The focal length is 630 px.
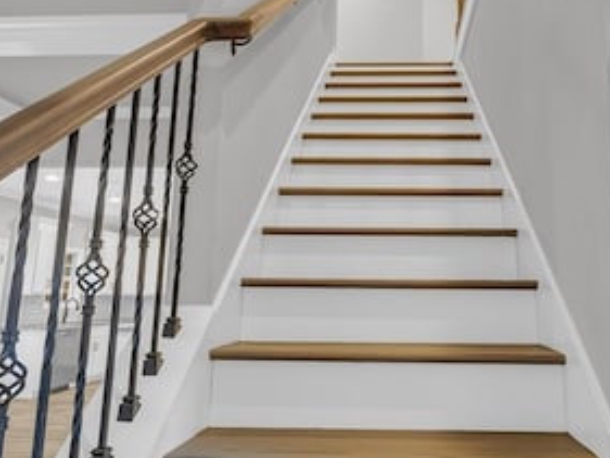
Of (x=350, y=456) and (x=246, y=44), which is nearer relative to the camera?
(x=350, y=456)

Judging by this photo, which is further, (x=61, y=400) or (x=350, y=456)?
(x=61, y=400)

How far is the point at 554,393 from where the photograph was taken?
154cm

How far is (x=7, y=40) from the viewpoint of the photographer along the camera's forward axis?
3035mm

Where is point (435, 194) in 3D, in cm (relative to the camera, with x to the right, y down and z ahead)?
(53, -14, 248)

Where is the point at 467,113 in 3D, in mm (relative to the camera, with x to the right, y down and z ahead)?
(942, -662, 3488)

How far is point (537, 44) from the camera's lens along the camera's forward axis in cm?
189

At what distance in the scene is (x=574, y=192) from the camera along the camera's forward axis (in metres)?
1.49

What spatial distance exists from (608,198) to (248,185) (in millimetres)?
1220

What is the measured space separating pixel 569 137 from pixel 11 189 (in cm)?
674

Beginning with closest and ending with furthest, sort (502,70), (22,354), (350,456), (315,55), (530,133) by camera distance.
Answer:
(350,456) < (530,133) < (502,70) < (315,55) < (22,354)

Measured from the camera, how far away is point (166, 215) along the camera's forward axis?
1.60 m

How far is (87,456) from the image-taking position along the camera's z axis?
146 cm

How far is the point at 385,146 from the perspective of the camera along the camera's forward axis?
3121mm

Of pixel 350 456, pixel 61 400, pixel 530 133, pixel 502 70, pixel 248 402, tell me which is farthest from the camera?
pixel 61 400

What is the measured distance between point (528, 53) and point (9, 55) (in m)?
2.52

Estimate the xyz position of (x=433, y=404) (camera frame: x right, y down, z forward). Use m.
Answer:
(0.33, 0.43, 1.60)

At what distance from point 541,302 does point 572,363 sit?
33 cm

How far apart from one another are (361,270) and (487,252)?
44cm

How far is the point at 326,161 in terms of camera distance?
2.88m

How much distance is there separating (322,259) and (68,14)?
1.68m

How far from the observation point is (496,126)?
9.26ft
